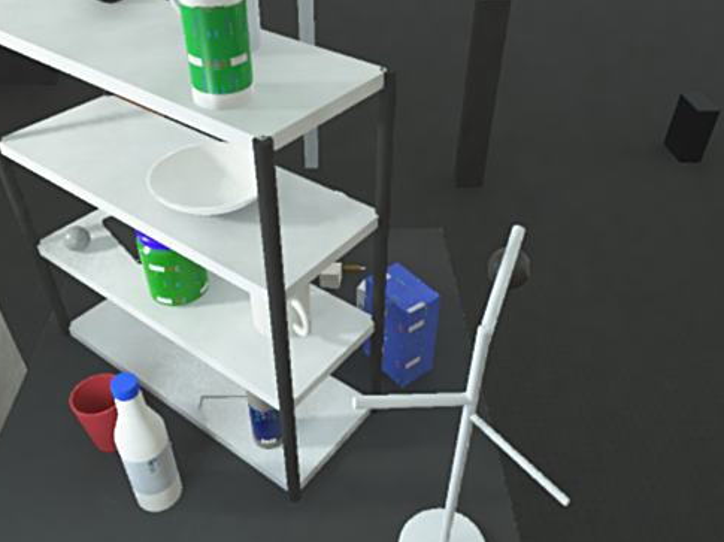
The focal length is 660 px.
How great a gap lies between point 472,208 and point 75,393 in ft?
6.522

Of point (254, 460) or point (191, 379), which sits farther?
point (191, 379)

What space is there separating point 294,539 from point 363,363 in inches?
12.57

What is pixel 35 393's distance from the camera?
104.0cm

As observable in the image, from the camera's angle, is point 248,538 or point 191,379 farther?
point 191,379

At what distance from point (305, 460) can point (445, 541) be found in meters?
0.228

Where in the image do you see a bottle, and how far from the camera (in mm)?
(144, 447), 803 mm

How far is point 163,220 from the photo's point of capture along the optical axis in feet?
2.511

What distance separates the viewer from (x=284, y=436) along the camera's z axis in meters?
0.810

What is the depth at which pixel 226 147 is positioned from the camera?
2.763 ft

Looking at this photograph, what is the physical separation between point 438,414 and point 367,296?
213 millimetres

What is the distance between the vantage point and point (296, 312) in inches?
33.47

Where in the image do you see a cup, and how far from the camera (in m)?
(96,402), 0.962 m

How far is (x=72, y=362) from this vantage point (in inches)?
42.94

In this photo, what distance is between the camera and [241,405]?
100.8 centimetres

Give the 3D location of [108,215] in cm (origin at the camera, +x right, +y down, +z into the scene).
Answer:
(-41.5, -9.0, 107.4)

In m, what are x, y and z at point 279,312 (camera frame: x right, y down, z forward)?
(-0.084, 0.043, 0.672)

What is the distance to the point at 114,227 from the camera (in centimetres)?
103.6
